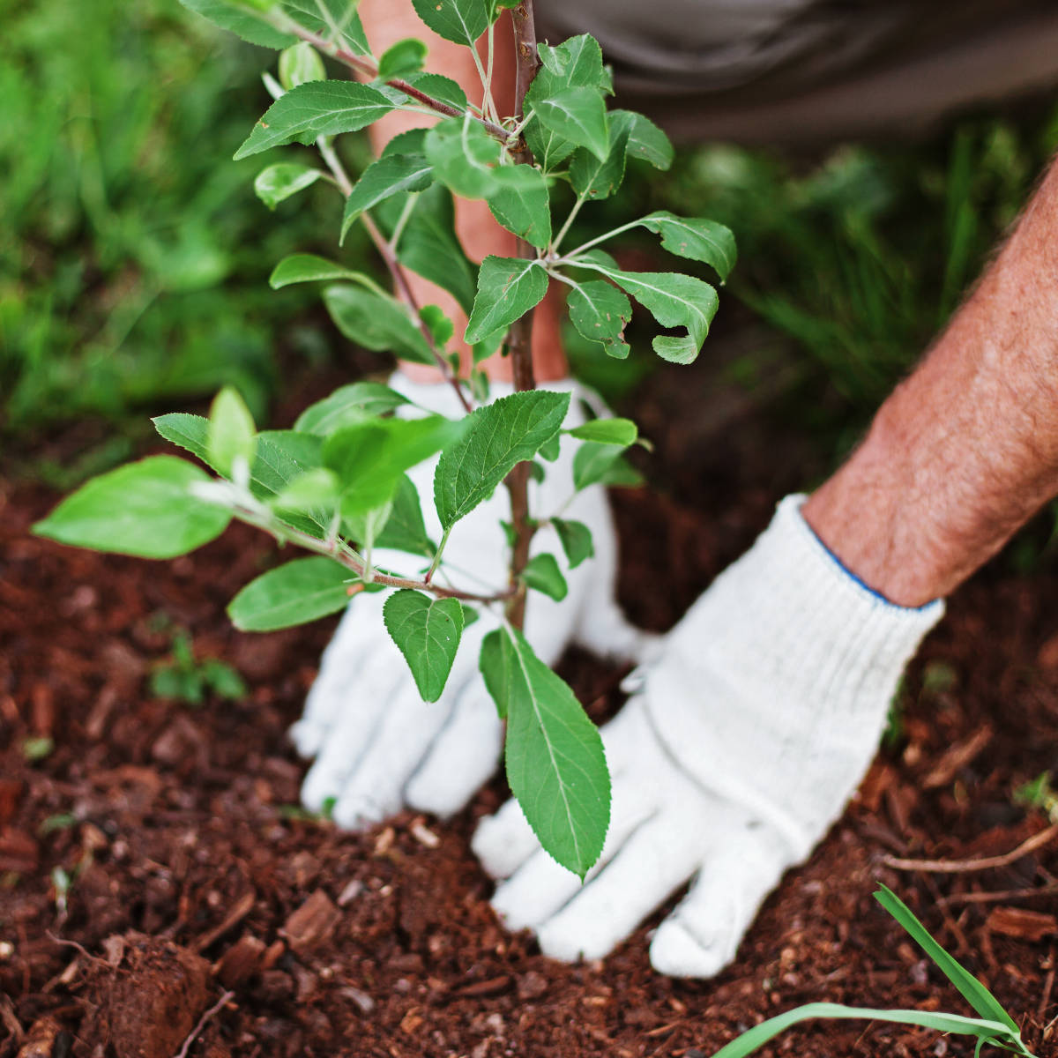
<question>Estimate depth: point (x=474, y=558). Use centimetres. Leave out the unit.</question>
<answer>61.1</answer>
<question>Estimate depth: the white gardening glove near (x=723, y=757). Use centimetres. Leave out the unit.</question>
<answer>54.7</answer>
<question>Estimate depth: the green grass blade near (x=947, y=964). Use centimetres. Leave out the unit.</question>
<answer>44.5</answer>
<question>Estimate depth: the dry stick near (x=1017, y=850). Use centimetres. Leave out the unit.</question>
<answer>54.9</answer>
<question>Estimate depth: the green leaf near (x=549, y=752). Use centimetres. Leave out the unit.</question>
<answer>42.1</answer>
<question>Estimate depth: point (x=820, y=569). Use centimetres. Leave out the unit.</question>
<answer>52.2</answer>
